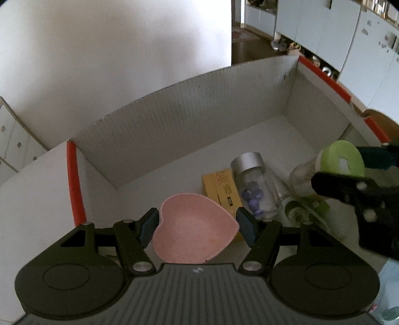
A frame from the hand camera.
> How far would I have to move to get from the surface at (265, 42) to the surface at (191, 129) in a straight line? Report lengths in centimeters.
approx 250.1 cm
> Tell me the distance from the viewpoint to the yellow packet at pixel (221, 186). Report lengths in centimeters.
Estimated at 18.8 cm.
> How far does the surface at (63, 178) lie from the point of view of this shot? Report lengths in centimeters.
Estimated at 25.3 cm.
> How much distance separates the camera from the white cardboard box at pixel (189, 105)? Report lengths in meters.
Somewhere near 0.181 m.
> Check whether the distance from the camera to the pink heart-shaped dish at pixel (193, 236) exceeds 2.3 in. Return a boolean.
true
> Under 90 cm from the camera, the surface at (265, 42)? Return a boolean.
false
